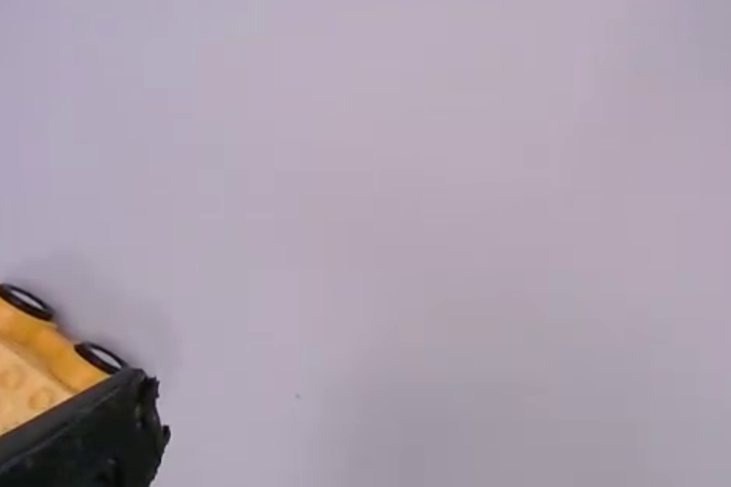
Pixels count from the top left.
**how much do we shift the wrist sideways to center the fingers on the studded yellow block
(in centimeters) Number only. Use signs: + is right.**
-18.4

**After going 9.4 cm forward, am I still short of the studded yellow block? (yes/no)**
Yes

